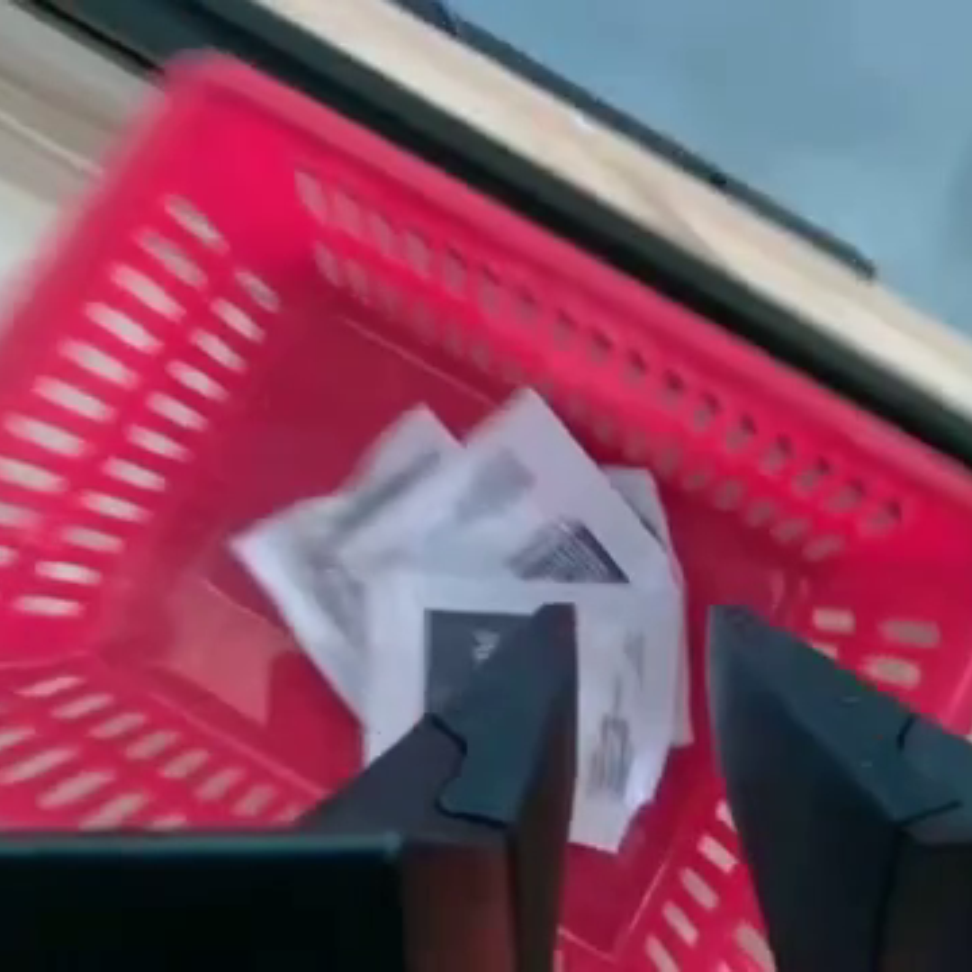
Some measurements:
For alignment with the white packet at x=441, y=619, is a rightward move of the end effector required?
No

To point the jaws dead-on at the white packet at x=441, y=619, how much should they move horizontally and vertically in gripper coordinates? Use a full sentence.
The sideways and vertical offset from the gripper's axis to the white packet at x=441, y=619 is 1.4 inches to the left and 1.0 inches down.

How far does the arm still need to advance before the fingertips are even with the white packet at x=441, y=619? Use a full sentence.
The forward distance from the fingertips along the approach axis to the white packet at x=441, y=619 is 2.0 inches.

